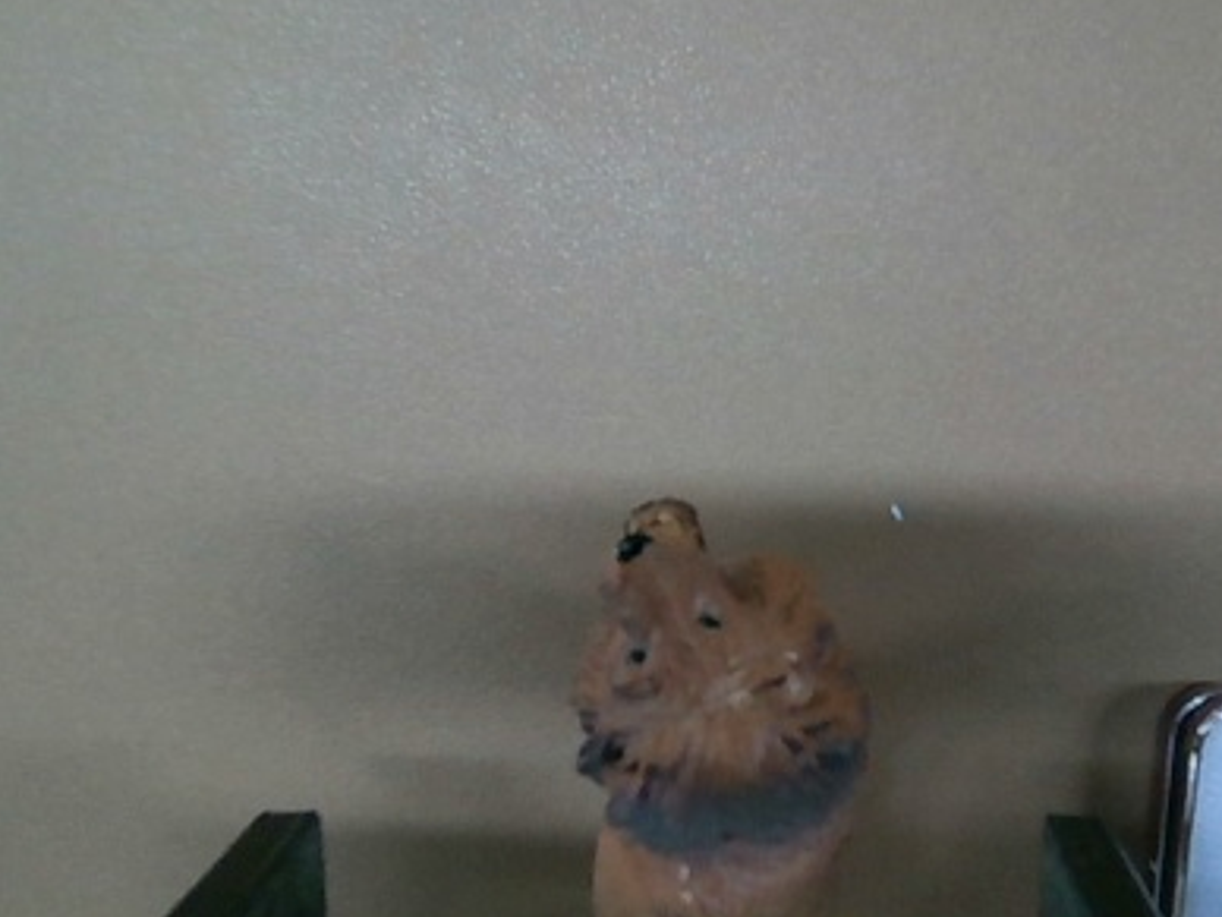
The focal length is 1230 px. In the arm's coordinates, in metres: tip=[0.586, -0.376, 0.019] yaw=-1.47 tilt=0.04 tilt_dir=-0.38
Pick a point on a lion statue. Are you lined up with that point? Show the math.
Lion statue: pixel (713, 827)
Where the gripper would land: (686, 844)
Error right in the picture ≈ 0.006 m
Error up in the picture ≈ 0.017 m
Picture right, in the arm's axes = (cos(yaw), sin(yaw)) = (cos(-1.47), sin(-1.47)) = (0.101, -0.995)
Picture up, in the arm's axes = (-sin(yaw), cos(yaw)) = (0.995, 0.101)
Move = error right * picture right + error up * picture up = 0.006 * (0.101, -0.995) + 0.017 * (0.995, 0.101) = (0.018, -0.004) m
Target = tip + move = (0.586, -0.376) + (0.018, -0.004) = (0.604, -0.380) m
Length of the move = sqrt(0.018^2 + (-0.004)^2) = 0.018 m
Lined up (within 0.02 m)? 0.018 < 0.02, so yes
